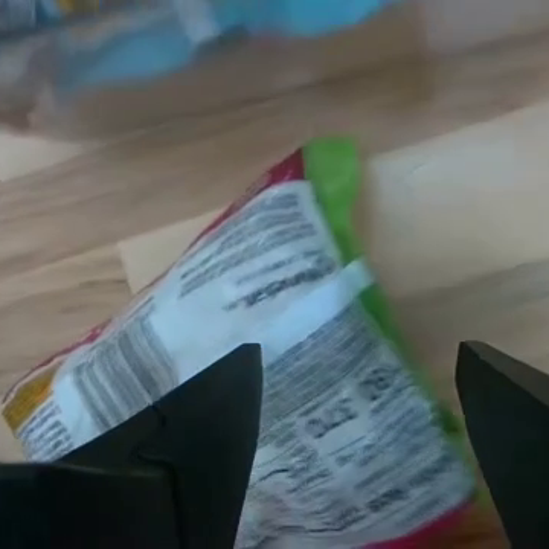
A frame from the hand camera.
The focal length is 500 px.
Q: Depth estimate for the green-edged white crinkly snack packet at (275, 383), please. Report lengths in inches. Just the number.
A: 5
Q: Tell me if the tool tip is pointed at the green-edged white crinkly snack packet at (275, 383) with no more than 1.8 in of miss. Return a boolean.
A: true
